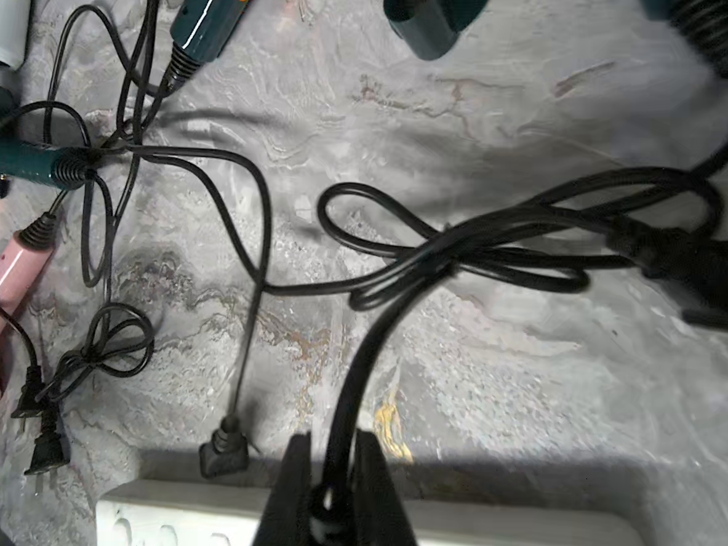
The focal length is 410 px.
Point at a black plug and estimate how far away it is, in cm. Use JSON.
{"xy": [226, 452], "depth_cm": 24.4}
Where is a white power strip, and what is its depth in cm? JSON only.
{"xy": [176, 532], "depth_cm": 22.9}
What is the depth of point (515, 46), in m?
0.190
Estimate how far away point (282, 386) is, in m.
0.239
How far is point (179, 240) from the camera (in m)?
0.296
